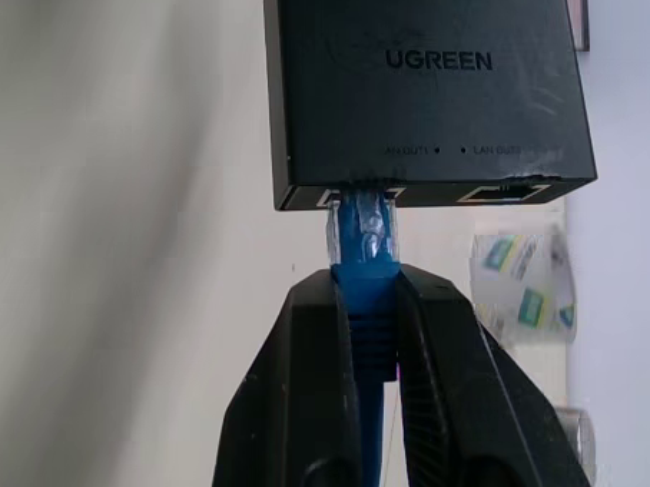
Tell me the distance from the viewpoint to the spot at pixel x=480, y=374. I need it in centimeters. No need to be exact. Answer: 7
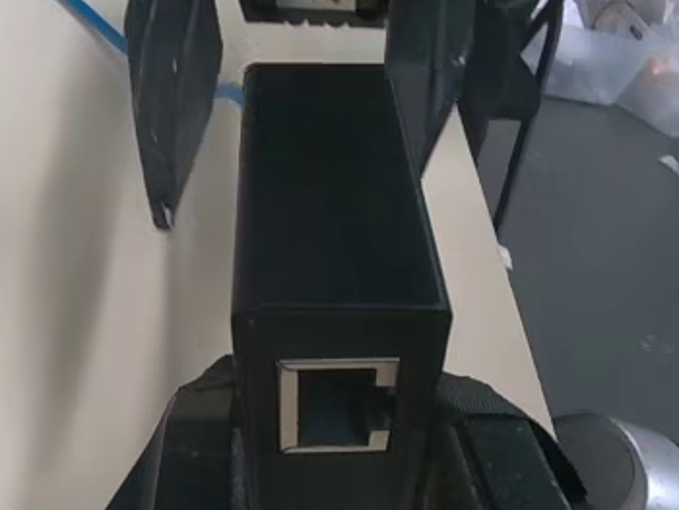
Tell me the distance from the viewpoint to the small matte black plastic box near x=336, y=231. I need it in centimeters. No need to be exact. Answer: 8
